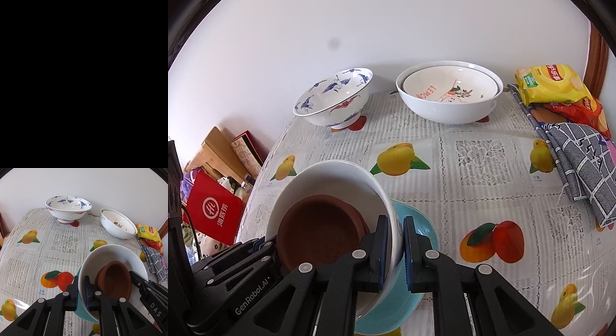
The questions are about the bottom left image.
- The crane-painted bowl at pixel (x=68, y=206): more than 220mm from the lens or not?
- Yep.
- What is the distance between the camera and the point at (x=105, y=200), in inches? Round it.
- 14in.
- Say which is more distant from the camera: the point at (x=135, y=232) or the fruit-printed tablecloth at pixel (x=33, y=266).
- The point at (x=135, y=232).
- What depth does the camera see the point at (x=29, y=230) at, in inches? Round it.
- 9in.
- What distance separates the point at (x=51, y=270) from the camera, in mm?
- 184mm.
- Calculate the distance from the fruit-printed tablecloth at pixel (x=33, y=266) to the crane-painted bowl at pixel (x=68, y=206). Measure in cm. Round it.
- 30cm.
